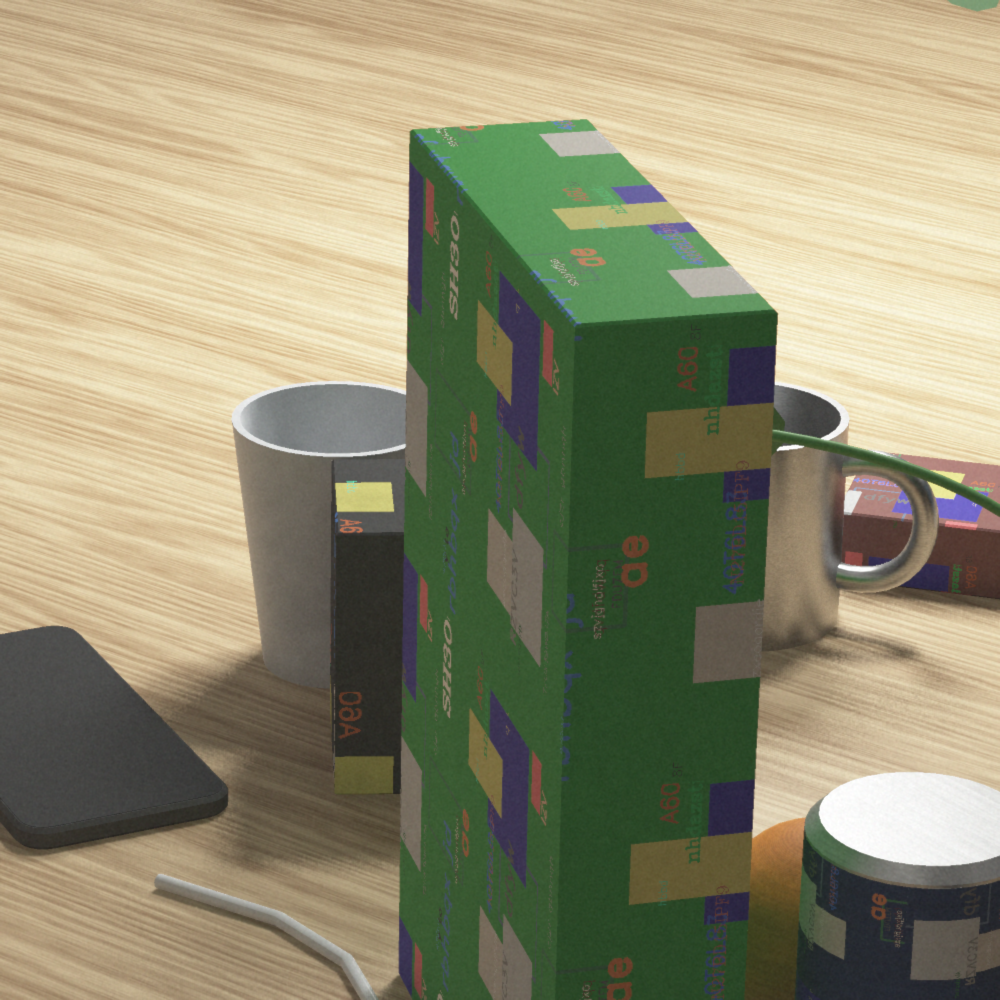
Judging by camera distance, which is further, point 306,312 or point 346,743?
point 306,312

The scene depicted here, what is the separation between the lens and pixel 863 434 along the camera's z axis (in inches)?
68.93

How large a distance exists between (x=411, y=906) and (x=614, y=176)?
25.6cm

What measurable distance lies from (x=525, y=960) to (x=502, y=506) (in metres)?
0.128

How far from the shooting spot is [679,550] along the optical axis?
107.2 cm

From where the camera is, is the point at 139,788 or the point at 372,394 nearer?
the point at 139,788

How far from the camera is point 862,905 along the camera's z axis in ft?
3.668

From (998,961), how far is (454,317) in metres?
0.237

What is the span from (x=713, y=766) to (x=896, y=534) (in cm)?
50.3

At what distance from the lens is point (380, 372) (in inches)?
71.22

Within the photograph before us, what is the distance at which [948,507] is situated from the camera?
1.599 meters

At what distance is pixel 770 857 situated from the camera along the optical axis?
1234 millimetres

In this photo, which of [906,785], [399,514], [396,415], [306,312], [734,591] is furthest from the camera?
[306,312]

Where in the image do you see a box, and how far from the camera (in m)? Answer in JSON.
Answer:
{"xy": [576, 578], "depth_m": 1.067}

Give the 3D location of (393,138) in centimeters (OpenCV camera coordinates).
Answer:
(-5.6, -18.9, 213.4)

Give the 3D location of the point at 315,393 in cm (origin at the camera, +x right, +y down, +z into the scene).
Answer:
(-6.9, -4.0, 152.0)

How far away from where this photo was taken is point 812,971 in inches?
44.91

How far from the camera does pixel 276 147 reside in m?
2.115
